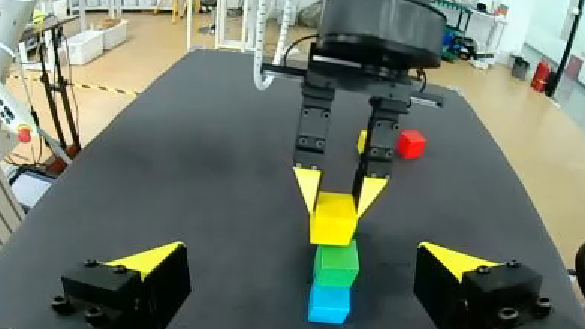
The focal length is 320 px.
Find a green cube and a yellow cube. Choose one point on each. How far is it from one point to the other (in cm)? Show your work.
Green cube: pixel (335, 263), depth ~ 22.8 cm
Yellow cube: pixel (335, 211), depth ~ 23.5 cm
Offset in the image plane ~ 4.1 cm
Depth offset = 23.5 - 22.8 = 0.7 cm
Distance = sqrt(offset in the image plane**2 + depth offset**2) = sqrt(4.1**2 + 0.7**2) = 4.2 cm
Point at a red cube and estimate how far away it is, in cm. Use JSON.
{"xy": [412, 144], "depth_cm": 45.5}
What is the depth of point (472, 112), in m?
0.65
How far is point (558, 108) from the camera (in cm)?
321.8
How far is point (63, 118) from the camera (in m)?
1.58
